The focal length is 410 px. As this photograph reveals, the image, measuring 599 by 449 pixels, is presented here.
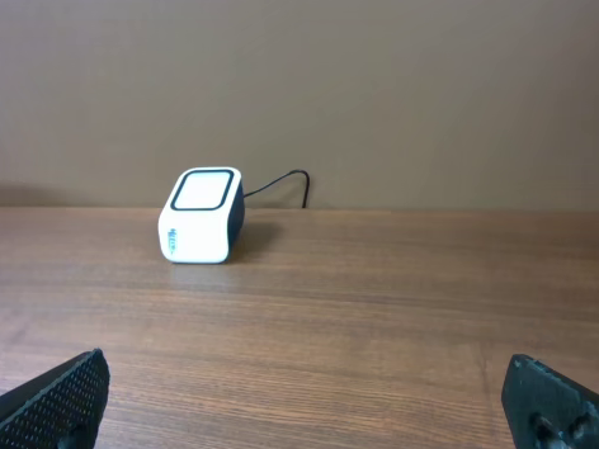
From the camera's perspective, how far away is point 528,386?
0.276 ft

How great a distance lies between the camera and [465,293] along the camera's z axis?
419mm

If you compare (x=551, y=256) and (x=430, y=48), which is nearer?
(x=551, y=256)

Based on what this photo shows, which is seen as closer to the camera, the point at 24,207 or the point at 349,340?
the point at 349,340

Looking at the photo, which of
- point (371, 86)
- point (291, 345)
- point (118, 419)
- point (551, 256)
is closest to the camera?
point (118, 419)

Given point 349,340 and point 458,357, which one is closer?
point 458,357

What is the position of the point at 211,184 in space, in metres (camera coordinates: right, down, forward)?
(-0.114, -0.052, 0.534)

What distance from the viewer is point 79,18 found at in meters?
0.582

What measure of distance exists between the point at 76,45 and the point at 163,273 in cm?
37.2

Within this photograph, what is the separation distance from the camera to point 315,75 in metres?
0.553

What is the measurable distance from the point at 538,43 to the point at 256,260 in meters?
0.430

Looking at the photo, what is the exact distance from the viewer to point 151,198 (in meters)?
0.696

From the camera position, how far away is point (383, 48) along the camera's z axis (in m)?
0.521

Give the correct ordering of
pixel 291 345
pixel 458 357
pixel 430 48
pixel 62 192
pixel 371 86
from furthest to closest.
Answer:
pixel 62 192, pixel 371 86, pixel 430 48, pixel 291 345, pixel 458 357

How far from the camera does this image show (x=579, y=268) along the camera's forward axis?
0.442 metres

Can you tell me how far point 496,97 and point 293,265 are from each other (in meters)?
0.337

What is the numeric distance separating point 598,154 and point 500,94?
0.154m

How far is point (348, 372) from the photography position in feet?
1.103

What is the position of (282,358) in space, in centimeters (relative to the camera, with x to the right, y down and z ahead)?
(-1.5, 11.6, 35.7)

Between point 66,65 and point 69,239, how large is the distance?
0.261 m

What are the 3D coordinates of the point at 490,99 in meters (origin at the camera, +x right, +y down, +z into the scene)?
(0.246, -0.161, 0.523)

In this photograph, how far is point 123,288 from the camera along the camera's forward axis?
47.6 cm

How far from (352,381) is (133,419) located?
0.169m
